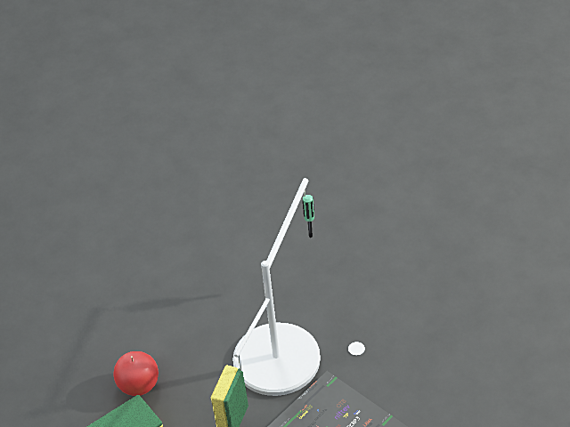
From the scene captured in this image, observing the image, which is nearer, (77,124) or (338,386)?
(338,386)

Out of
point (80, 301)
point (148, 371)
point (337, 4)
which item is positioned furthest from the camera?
point (337, 4)

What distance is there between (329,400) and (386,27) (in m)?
0.874

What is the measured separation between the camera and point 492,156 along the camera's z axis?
2.146m

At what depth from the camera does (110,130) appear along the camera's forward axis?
2.258 meters

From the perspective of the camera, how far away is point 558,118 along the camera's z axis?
7.211 ft

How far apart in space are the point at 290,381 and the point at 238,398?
0.134 m

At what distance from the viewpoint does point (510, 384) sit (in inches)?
71.66

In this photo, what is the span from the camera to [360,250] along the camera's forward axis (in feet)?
6.623

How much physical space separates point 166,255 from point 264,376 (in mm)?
305

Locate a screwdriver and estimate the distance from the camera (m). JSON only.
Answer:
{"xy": [308, 212], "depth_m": 1.855}

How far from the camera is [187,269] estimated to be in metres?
2.017

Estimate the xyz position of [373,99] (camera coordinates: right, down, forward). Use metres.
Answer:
(0.159, -0.205, 2.267)

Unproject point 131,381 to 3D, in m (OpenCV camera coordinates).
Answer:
(-0.220, 0.241, 1.812)

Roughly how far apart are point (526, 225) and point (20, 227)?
834 millimetres

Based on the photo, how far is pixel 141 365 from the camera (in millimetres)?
1818

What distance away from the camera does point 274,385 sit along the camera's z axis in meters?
1.831

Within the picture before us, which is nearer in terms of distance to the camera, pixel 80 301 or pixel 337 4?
pixel 80 301
